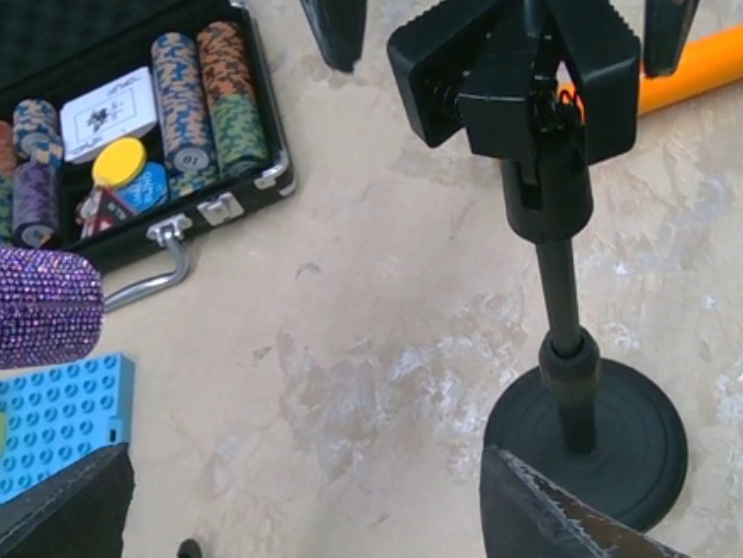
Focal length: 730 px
Pulling the round-base stand at pixel column 625, row 479 toward the side edge of the photo it's closest to: right or left? right
Would a gripper starting at the left edge of the image have less or more risk of hitting the round-base stand at pixel column 625, row 479 than one at the right edge? less
